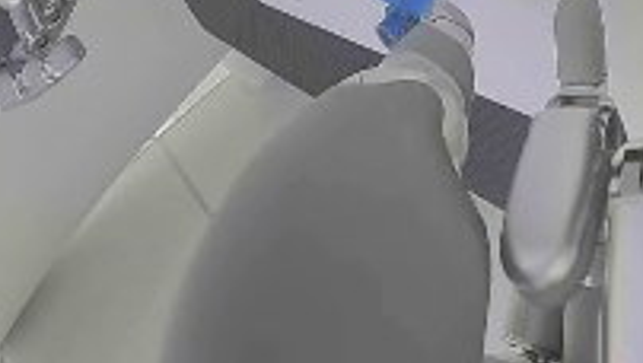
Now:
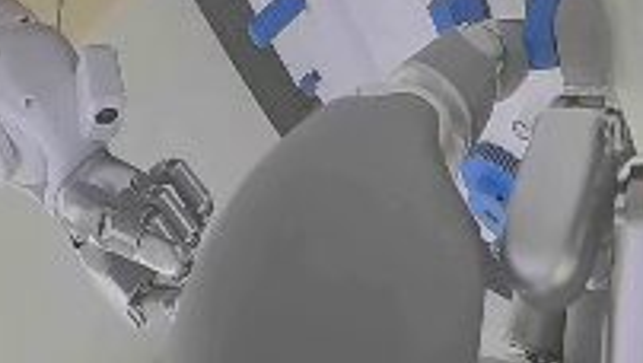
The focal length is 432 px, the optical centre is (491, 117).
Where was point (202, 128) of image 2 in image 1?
[110, 11]
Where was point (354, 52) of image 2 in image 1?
out of view
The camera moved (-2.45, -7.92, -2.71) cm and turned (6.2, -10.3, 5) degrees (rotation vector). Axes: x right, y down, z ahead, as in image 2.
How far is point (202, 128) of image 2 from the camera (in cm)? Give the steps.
In image 1: (110, 11)
Lens distortion: too large to triangulate
Depth ~ 132.8 cm
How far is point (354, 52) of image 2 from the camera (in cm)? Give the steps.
In image 1: out of view, so can't triangulate
Depth ~ 26.2 cm
